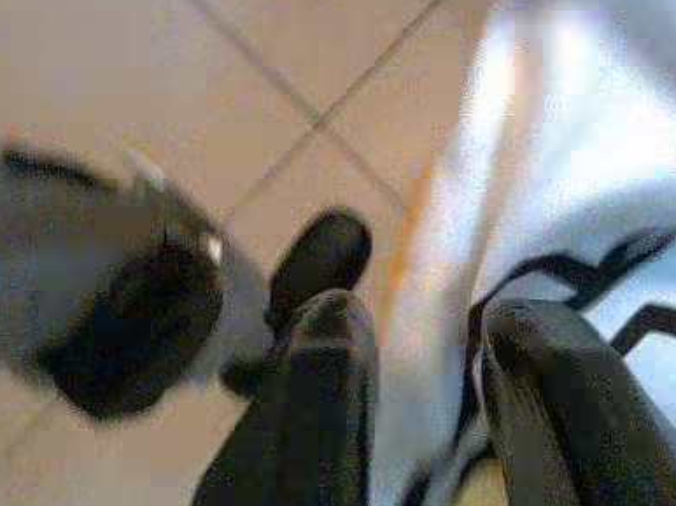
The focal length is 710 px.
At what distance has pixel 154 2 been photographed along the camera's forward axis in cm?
79.8

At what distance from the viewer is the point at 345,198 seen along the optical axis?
67.8cm

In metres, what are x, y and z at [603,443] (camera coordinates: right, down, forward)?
(0.025, 0.018, 0.064)

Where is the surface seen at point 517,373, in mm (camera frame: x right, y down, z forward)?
(20, 14, 79)

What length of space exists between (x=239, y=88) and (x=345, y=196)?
0.170m

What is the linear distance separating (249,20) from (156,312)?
20.66 inches

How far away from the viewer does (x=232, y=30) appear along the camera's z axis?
0.755m

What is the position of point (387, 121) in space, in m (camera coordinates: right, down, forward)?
(0.049, -0.125, 0.682)

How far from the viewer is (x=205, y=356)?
347 millimetres

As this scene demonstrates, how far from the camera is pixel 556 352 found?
0.253ft

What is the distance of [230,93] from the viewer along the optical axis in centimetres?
73.7

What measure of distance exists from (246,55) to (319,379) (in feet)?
2.320

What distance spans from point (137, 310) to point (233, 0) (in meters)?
0.554

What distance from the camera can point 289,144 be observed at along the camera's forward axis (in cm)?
70.4

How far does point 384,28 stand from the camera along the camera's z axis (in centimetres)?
70.4

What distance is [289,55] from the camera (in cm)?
72.7

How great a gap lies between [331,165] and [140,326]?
412mm
